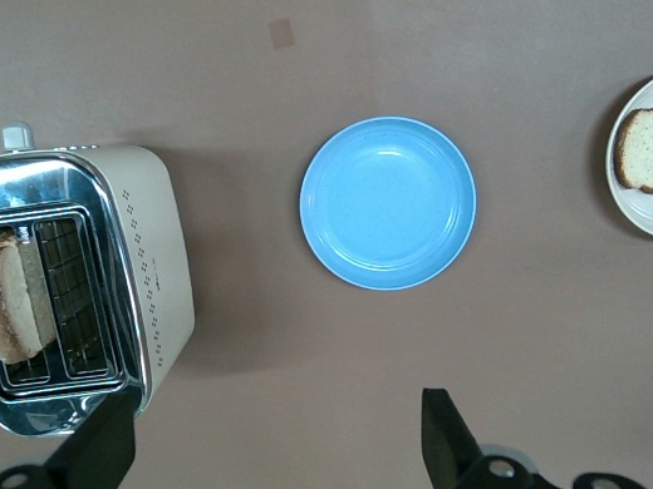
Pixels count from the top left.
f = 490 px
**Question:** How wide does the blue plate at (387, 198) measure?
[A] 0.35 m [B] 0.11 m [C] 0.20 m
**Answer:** C

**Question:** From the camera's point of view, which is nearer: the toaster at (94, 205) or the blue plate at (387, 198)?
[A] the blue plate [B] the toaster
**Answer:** B

